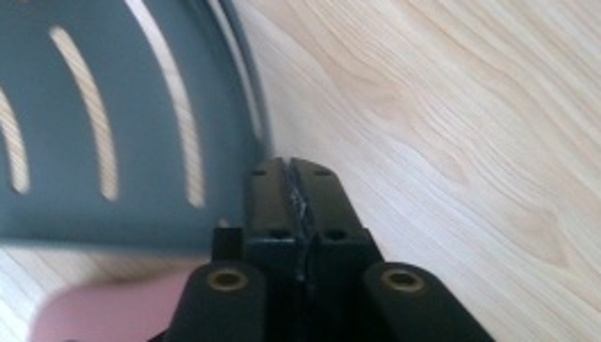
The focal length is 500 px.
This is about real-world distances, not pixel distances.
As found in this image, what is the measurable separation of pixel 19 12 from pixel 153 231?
124mm

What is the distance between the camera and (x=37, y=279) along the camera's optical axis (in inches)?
8.24

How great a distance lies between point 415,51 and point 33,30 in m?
0.195

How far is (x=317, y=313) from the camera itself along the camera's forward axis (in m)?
0.084

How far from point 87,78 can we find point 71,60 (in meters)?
0.012

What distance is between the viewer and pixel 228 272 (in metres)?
0.077

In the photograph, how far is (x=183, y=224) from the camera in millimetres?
227

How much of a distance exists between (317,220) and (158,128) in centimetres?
16.1

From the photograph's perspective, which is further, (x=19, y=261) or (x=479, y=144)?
(x=479, y=144)

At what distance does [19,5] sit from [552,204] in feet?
0.955

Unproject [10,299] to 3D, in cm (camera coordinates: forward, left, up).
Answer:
(20.5, 13.0, -5.8)

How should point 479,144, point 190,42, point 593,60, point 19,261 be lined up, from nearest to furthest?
point 19,261
point 190,42
point 479,144
point 593,60

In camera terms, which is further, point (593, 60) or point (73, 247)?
point (593, 60)

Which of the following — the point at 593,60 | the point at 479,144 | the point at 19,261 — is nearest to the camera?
the point at 19,261

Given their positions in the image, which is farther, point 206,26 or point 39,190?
point 206,26

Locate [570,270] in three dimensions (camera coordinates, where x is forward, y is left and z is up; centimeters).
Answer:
(28.0, -14.1, -5.3)

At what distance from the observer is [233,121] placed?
239 mm

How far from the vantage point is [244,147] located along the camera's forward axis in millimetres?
239

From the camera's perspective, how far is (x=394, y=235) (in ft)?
0.842

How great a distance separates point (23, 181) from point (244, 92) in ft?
0.362

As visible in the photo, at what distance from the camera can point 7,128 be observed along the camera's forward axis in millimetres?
213

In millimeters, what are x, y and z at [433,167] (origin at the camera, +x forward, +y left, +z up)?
(268, -68, 2)

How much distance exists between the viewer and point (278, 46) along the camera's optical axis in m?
0.256
